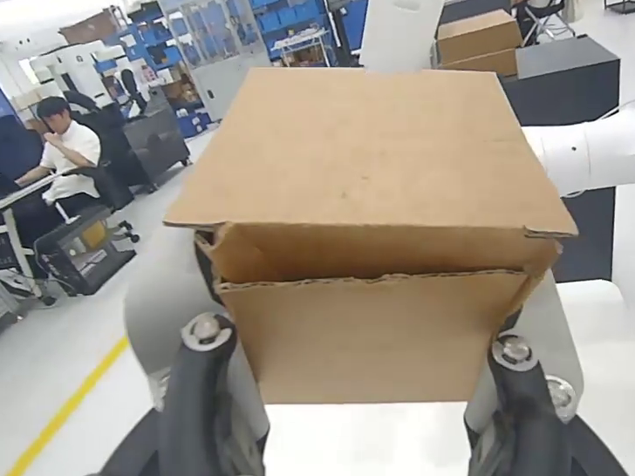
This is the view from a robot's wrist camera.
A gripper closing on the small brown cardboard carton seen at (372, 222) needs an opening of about 7.5 centimetres.
